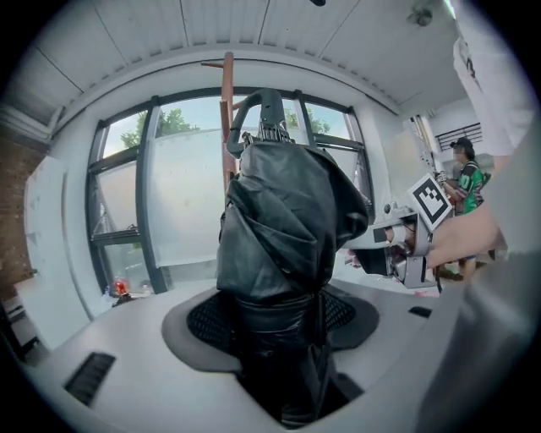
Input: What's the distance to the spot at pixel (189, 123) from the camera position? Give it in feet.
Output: 3.3
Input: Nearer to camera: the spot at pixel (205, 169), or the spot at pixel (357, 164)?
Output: spot at pixel (205, 169)
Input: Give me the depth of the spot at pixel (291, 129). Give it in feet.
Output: 4.1
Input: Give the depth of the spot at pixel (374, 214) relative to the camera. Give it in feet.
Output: 4.7
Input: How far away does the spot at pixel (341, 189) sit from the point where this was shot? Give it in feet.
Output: 0.3
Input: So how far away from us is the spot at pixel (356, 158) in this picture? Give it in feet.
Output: 4.8
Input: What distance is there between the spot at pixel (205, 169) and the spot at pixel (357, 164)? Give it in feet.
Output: 6.2
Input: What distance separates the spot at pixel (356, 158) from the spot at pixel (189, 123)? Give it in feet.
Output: 6.8
